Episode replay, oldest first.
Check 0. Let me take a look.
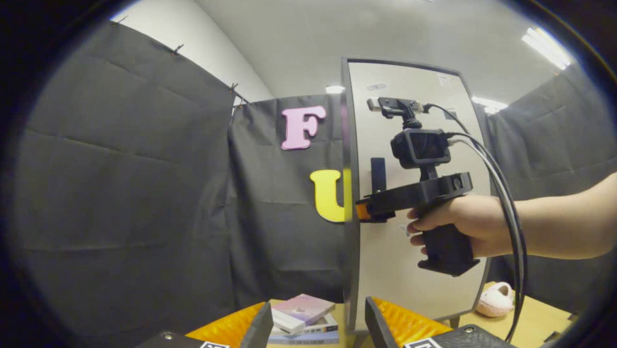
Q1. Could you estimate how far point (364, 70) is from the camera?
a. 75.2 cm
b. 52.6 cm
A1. b

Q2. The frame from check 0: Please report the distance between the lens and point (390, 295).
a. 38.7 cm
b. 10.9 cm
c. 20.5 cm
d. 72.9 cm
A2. a

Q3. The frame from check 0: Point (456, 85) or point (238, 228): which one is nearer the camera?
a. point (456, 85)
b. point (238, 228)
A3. a

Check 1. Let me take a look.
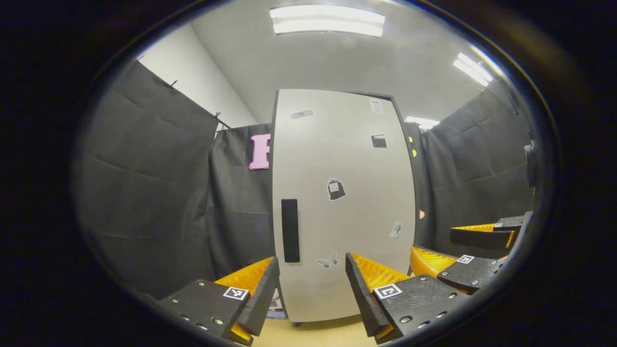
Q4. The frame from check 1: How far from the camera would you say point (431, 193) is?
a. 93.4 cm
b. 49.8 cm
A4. a

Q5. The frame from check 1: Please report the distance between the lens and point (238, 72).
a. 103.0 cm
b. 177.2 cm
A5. b

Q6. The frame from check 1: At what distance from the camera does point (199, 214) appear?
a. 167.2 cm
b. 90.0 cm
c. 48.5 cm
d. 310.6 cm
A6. b

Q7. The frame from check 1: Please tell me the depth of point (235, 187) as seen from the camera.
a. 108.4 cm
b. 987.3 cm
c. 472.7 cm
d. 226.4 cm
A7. a

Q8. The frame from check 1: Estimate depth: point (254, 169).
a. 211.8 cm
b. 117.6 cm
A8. b

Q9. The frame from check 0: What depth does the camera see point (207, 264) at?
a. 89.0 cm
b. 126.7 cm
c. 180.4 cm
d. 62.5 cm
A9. a

